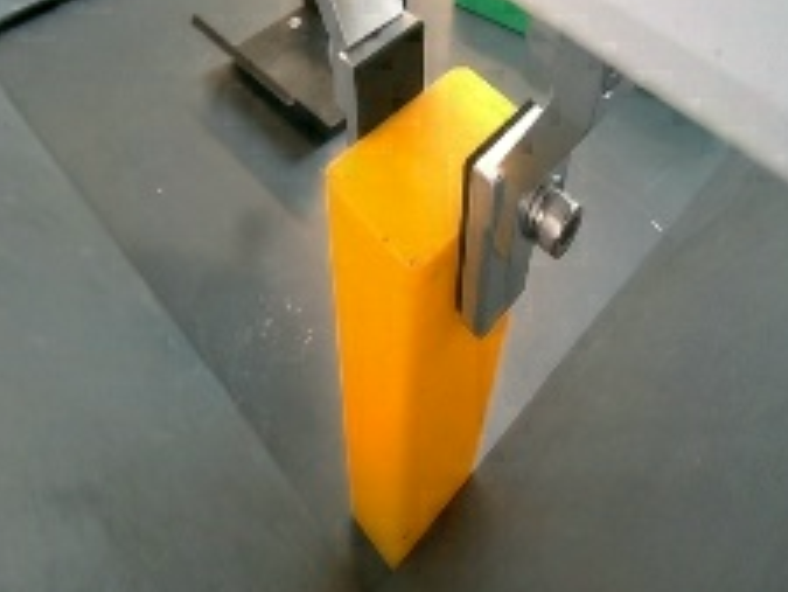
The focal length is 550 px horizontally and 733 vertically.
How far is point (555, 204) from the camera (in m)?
0.110
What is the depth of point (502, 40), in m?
0.443
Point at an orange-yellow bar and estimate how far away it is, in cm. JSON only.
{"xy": [415, 383], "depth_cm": 14.9}
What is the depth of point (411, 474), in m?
0.185
